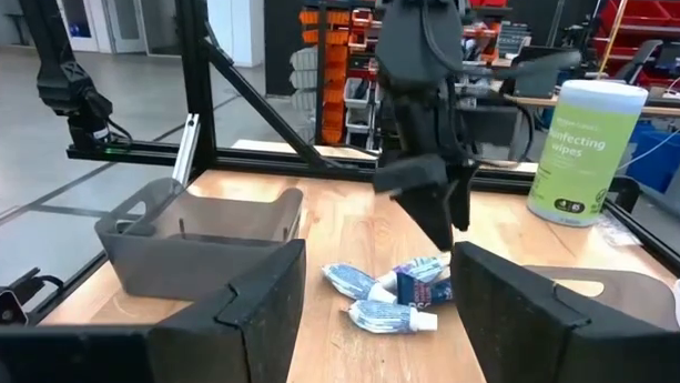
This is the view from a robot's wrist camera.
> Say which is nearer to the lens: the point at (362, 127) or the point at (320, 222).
The point at (320, 222)
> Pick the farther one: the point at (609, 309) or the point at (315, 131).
The point at (315, 131)
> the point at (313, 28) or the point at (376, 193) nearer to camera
The point at (376, 193)
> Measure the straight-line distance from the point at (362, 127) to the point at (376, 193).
233 centimeters
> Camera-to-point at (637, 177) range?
281 centimeters
